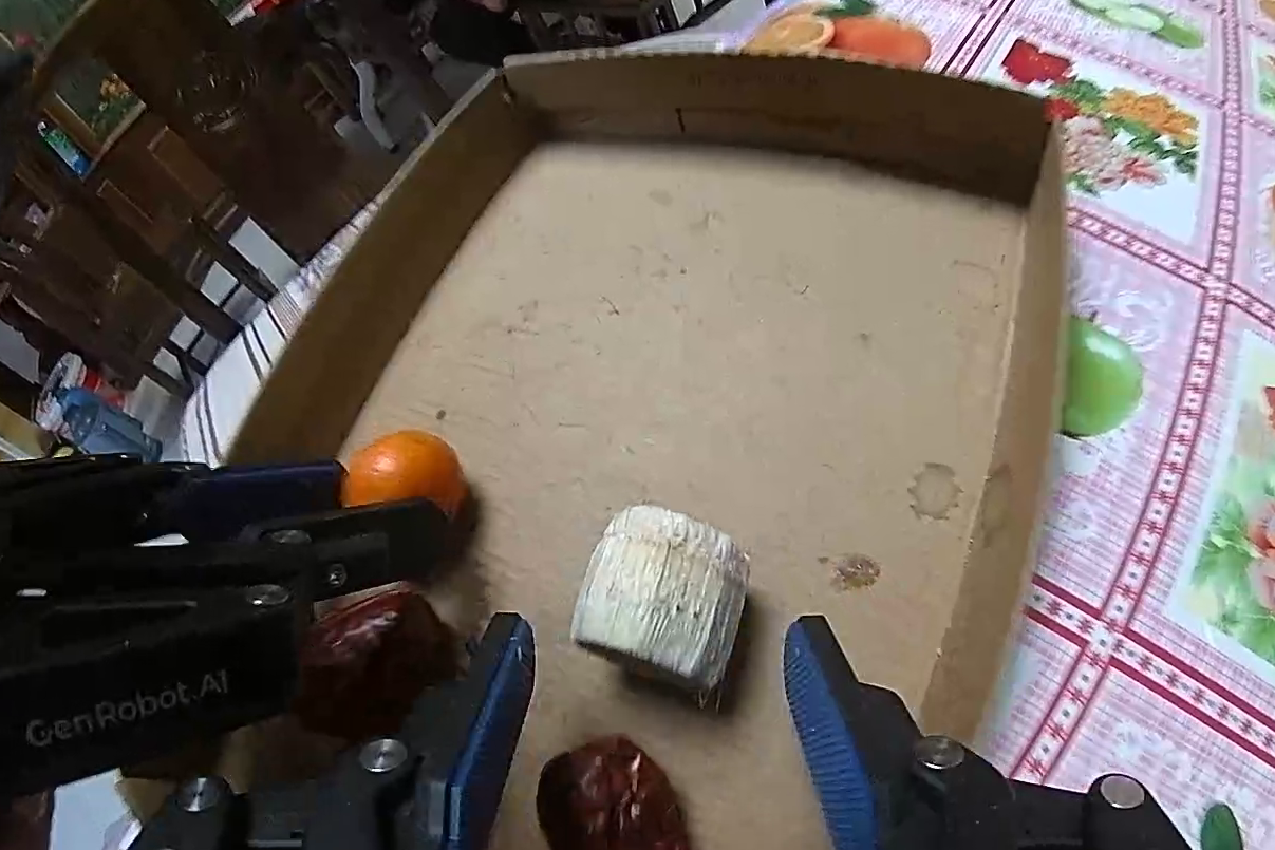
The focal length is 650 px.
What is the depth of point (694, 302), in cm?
18.9
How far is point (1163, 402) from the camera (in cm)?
13.9
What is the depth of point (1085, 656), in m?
0.123
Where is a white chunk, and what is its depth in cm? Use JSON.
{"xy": [664, 608], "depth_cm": 12.1}
